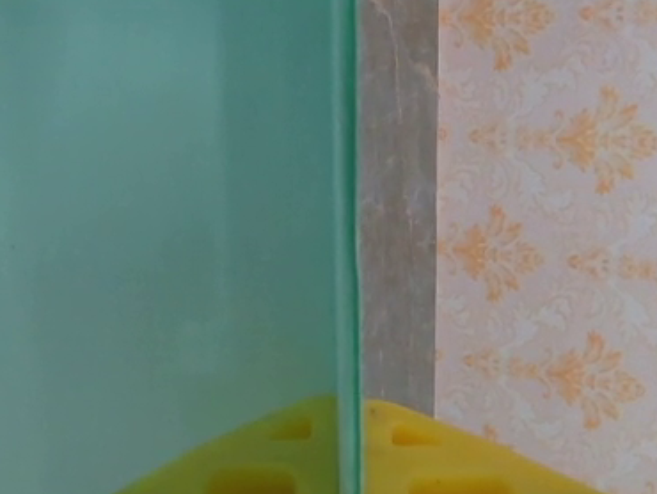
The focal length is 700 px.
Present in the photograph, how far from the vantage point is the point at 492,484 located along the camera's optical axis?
0.072 m

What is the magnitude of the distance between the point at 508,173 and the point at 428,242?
0.064 meters

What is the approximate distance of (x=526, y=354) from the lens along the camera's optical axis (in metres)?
0.432

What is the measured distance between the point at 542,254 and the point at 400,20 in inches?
6.45

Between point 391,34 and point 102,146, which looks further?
point 391,34

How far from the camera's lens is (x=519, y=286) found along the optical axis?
0.424m

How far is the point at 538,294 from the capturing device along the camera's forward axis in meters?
0.419

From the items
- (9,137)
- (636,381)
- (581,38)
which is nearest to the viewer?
(9,137)

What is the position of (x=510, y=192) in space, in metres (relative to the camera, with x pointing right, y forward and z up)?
(0.110, 0.412, 0.033)

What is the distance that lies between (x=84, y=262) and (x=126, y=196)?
0.017m

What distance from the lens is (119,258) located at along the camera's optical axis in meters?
0.154

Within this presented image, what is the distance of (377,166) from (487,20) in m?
0.123

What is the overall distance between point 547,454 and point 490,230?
0.476 feet

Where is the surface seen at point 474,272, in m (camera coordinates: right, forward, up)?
(0.092, 0.435, -0.016)

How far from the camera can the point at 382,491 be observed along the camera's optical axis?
71 mm

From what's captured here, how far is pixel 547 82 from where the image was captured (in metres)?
0.387

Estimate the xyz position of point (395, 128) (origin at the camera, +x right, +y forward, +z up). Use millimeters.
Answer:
(35, 362, 63)

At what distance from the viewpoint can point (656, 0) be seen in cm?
35.0

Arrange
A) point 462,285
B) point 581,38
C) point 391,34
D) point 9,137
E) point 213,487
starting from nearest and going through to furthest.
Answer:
point 213,487 → point 9,137 → point 391,34 → point 581,38 → point 462,285

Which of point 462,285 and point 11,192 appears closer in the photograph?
point 11,192

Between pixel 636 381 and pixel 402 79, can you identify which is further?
pixel 636 381

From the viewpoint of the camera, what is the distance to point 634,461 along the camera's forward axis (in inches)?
16.37
